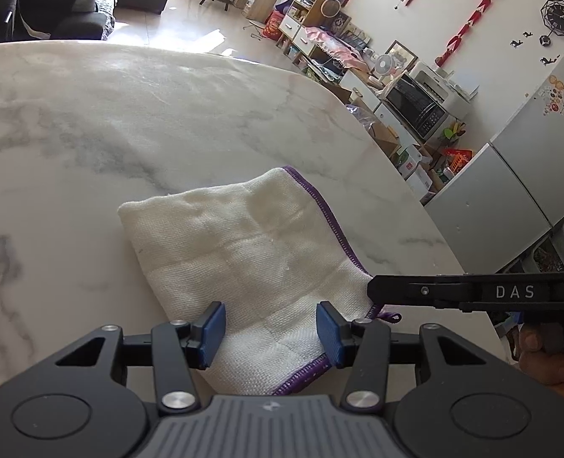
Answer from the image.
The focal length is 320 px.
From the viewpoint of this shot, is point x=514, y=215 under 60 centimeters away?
no

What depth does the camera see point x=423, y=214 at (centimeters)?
39 centimeters

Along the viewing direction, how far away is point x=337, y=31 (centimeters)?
269 centimeters

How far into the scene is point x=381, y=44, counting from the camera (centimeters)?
236 centimeters

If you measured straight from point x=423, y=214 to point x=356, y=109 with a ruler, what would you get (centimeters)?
166 centimeters

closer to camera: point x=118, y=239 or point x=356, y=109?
point x=118, y=239

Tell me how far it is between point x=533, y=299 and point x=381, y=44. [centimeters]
292 centimeters

